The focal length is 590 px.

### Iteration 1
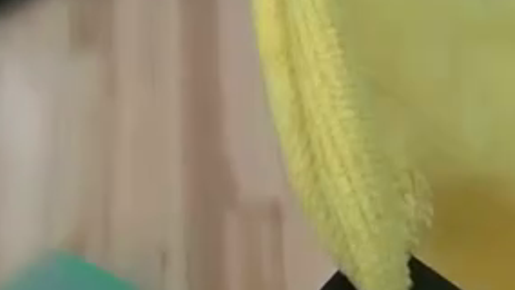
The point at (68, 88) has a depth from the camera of 57.2 cm.

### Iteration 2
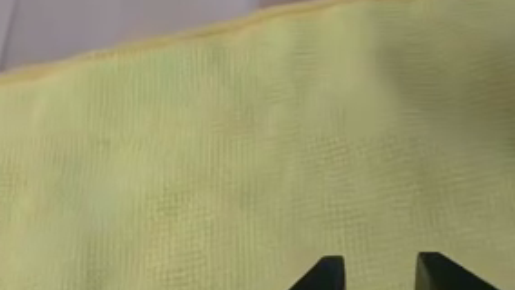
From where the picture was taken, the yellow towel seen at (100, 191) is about 17.8 cm away.

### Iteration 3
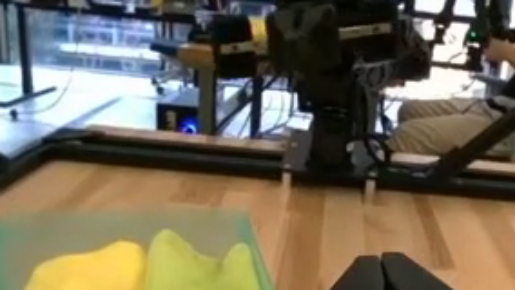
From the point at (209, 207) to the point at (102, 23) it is 422.9 cm.
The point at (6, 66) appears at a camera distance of 490.0 cm.
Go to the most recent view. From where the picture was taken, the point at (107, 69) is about 470.4 cm away.
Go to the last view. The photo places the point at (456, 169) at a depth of 74.9 cm.
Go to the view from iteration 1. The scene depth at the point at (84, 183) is 51.7 cm.
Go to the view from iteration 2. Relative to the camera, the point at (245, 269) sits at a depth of 15.4 cm.
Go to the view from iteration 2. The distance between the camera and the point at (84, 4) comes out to 22.5 cm.
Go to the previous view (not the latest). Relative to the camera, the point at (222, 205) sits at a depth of 16.6 cm.
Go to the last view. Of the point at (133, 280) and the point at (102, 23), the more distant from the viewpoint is the point at (102, 23).
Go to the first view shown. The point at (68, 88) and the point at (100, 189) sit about 12.0 cm from each other.
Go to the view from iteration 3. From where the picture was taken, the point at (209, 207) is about 66.3 cm away.
